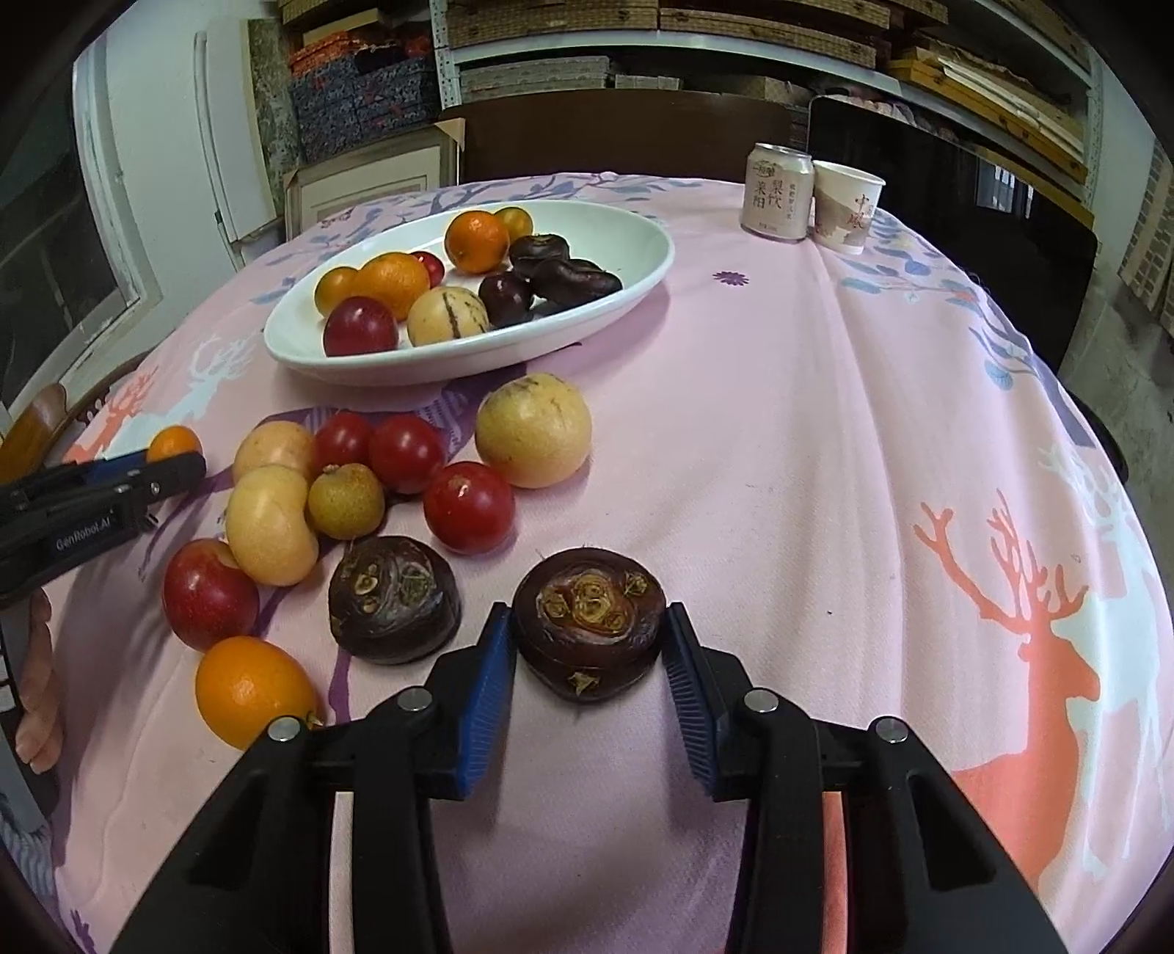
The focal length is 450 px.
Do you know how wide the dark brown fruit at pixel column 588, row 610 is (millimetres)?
about 38 mm

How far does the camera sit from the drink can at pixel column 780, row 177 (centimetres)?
about 29.2 cm

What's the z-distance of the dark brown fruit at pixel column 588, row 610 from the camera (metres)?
about 0.107 m

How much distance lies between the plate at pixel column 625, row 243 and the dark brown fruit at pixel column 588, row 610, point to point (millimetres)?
about 260 mm

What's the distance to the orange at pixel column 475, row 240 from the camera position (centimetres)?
about 24.9 cm

